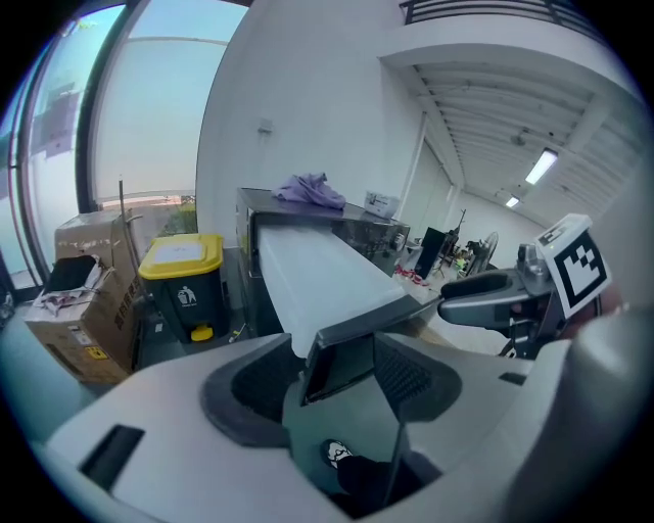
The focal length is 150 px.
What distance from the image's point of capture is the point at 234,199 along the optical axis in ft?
2.70

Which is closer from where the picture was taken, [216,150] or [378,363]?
[378,363]

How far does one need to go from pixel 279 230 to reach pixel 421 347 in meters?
0.29

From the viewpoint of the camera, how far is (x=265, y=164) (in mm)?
845

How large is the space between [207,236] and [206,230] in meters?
0.10

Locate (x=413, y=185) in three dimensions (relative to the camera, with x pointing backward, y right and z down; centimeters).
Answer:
(-236.5, 147.5, -131.2)

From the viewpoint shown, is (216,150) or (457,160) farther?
(457,160)

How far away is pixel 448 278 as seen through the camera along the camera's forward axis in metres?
3.25

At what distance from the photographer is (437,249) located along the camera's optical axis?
8.908ft

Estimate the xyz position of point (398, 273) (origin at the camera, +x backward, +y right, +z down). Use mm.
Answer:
(-1501, 703, 141)

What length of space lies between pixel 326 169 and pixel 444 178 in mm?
4000

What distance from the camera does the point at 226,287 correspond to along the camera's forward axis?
87.9cm

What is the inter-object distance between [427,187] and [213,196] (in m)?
3.65

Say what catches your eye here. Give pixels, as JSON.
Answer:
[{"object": "panel", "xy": [342, 363]}]

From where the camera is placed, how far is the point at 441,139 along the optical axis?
81.40 inches

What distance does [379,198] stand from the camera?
1.852 ft

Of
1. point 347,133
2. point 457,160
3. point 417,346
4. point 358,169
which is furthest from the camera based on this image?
point 457,160

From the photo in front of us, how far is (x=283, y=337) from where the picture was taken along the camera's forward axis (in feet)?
0.27
